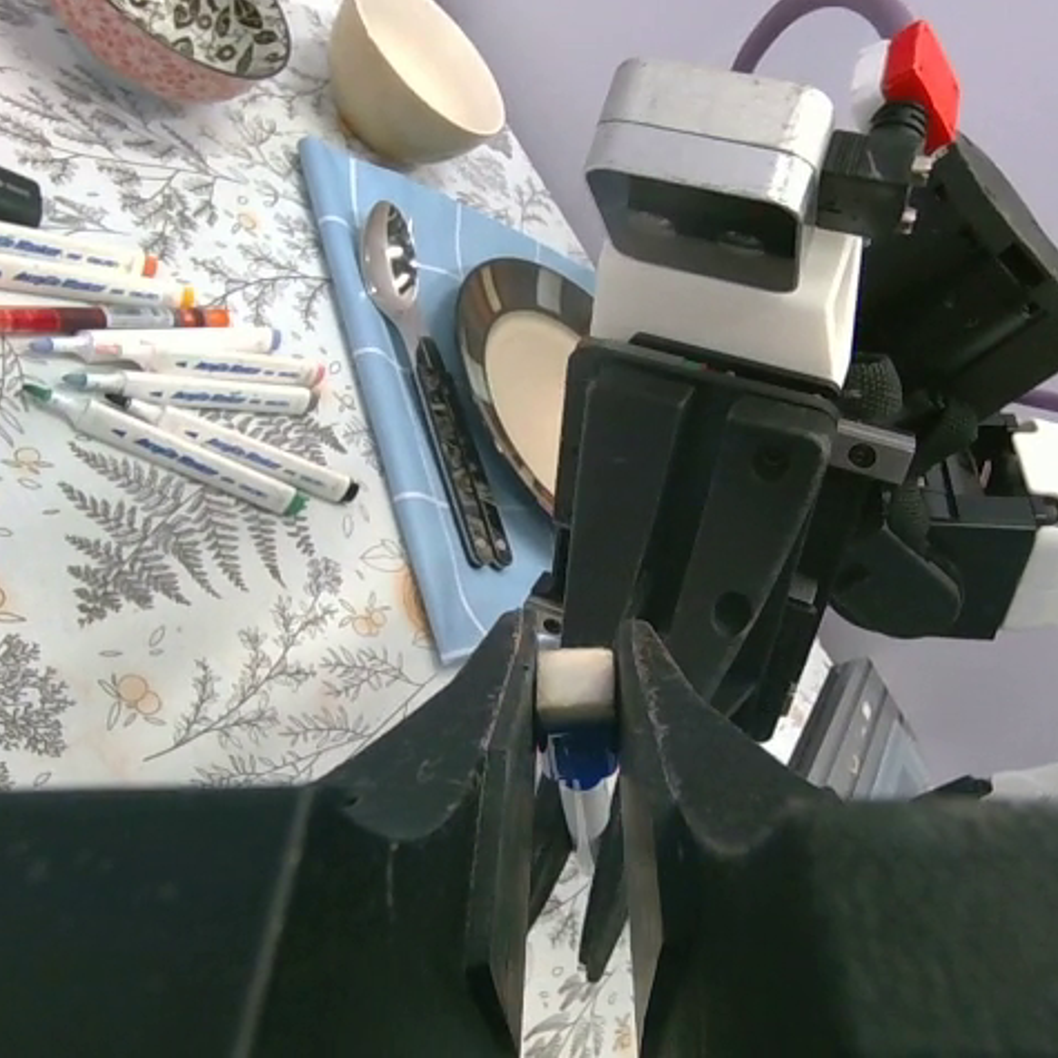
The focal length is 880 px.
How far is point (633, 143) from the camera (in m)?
0.153
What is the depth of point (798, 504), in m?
0.178
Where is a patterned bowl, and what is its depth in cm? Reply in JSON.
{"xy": [136, 27], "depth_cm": 35.7}
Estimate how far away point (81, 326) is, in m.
0.337
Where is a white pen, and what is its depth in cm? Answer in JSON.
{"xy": [92, 417], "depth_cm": 32.2}
